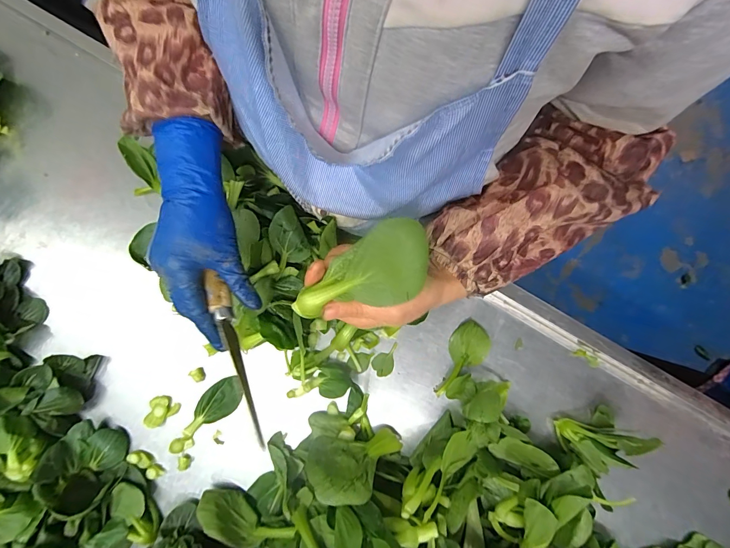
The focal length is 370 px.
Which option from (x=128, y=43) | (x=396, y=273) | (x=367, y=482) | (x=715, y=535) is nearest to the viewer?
(x=396, y=273)

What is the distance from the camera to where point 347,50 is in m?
0.200

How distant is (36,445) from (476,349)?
477 millimetres

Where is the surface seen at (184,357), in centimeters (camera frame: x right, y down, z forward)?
(-24.1, 11.2, 49.1)

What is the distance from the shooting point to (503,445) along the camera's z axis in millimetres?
406

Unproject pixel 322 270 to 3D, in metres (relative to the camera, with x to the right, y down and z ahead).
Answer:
(-0.032, -0.003, 0.284)

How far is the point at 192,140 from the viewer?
1.002ft

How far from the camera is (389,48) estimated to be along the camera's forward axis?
0.189 metres

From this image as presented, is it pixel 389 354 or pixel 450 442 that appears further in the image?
pixel 389 354

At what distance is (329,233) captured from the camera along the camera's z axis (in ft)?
1.314

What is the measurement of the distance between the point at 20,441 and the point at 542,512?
0.508m

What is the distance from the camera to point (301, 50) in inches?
8.51

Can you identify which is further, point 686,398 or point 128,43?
point 686,398

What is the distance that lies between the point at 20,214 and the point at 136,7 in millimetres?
330

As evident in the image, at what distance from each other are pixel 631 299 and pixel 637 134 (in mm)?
1298

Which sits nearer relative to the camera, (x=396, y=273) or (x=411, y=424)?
(x=396, y=273)

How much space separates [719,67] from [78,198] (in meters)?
0.629

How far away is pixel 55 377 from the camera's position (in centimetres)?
39.1

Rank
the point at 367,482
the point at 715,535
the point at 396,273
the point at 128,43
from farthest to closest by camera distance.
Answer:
the point at 715,535 → the point at 367,482 → the point at 128,43 → the point at 396,273

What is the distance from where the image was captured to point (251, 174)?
44.1cm

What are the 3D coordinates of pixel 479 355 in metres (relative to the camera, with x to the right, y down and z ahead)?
(0.133, 0.095, 0.428)

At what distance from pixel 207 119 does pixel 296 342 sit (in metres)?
0.241

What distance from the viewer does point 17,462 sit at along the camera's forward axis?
0.364 metres
